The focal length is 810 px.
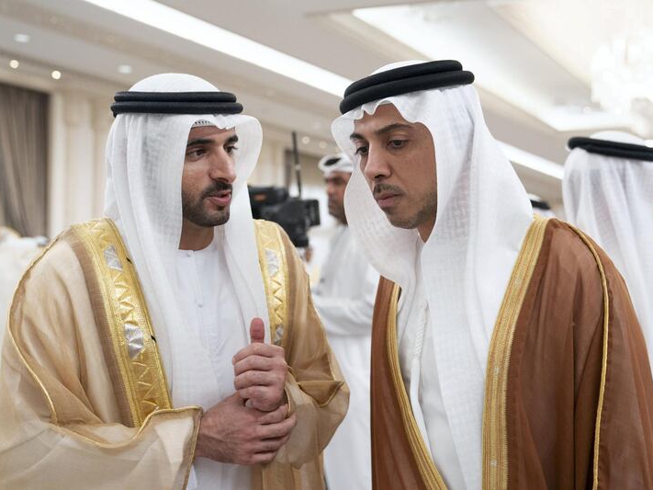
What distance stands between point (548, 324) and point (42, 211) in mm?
8784

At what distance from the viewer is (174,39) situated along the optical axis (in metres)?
6.53

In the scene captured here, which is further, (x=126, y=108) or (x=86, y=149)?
(x=86, y=149)

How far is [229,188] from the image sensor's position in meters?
2.05

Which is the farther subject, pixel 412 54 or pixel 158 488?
pixel 412 54

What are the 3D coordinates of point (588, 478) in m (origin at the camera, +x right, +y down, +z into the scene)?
(0.49, 0.44, 1.50)

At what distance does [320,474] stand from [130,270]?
0.73 m

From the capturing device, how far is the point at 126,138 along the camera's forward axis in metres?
2.04

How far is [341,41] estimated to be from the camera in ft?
21.7

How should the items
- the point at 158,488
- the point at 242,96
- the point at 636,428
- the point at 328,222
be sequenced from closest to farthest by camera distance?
the point at 636,428
the point at 158,488
the point at 242,96
the point at 328,222

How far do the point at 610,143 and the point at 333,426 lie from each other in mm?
1495

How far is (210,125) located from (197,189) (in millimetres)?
172

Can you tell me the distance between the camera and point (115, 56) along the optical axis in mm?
7244

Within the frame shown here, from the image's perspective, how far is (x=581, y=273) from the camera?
5.08 feet

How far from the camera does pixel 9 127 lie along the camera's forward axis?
9.08 metres

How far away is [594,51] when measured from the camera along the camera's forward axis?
832cm

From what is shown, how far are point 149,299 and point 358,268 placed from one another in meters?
2.56

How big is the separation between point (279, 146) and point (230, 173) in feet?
35.2

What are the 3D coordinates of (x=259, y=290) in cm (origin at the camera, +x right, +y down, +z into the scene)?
(-17, 11, 204)

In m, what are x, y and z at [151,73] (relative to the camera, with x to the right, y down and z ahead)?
(-1.70, -1.67, 7.85)

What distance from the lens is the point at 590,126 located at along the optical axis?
11.0 m

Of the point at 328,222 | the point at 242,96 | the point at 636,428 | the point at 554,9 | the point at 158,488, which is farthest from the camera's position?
the point at 328,222

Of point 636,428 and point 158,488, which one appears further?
point 158,488
